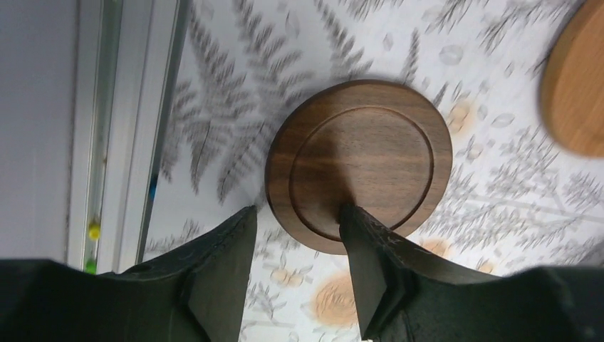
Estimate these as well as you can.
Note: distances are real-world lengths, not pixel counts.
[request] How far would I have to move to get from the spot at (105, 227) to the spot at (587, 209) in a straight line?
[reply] Around 271 mm
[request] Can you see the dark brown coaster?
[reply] Yes
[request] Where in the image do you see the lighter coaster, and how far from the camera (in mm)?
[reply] (577, 85), 138 mm
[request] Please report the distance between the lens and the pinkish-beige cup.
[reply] I can't see the pinkish-beige cup here.
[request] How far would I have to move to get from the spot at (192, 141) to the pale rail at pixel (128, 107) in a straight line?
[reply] Around 31 mm
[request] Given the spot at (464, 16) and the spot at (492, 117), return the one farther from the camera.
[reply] The spot at (492, 117)
